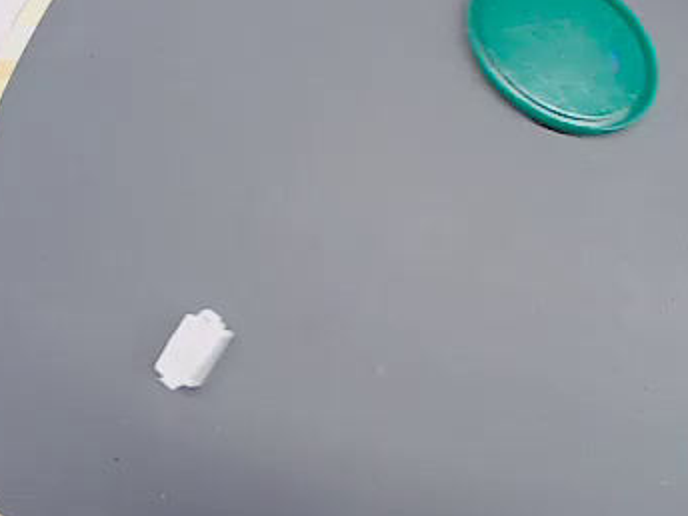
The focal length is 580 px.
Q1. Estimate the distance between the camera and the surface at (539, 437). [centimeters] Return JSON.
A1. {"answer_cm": 18}

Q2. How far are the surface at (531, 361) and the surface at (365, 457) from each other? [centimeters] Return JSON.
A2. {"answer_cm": 7}

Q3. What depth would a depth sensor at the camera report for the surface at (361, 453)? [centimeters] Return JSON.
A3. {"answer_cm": 19}

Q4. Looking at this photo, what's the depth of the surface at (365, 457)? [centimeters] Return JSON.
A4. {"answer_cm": 19}

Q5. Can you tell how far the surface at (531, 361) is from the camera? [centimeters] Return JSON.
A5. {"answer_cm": 19}

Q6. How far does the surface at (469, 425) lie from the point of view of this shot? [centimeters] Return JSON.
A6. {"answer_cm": 18}

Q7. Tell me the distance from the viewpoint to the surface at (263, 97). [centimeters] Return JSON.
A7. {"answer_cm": 21}

